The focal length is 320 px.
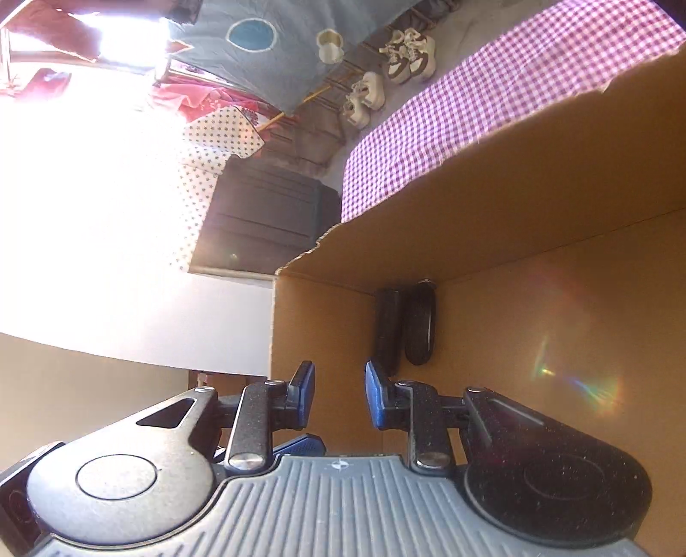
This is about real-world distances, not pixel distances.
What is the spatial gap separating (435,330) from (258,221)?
0.96m

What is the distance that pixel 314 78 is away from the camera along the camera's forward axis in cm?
126.9

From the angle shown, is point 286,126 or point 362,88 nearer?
point 362,88

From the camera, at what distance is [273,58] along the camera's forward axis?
113.2cm

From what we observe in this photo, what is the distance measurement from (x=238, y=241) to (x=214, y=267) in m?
0.12

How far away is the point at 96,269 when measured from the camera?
71.2 centimetres

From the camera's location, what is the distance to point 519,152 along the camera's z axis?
0.10m

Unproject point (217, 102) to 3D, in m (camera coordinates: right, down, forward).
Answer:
(-0.632, -0.977, 1.350)

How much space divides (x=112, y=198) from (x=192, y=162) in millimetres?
554

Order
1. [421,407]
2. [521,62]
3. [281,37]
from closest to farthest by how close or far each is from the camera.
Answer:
[421,407] < [521,62] < [281,37]

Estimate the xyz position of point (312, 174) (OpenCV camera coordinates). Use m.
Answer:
(-0.142, -0.593, 1.537)

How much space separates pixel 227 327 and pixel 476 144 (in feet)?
2.96

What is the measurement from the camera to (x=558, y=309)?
0.531 ft

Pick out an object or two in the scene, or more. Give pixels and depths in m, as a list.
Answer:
- case (420, 325): 0.244 m
- cylinder (388, 330): 0.272 m

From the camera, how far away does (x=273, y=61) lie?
1.15 m

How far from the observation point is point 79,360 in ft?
3.34

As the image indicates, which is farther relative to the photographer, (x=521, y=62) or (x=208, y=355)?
(x=208, y=355)

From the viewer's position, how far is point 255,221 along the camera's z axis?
42.72 inches
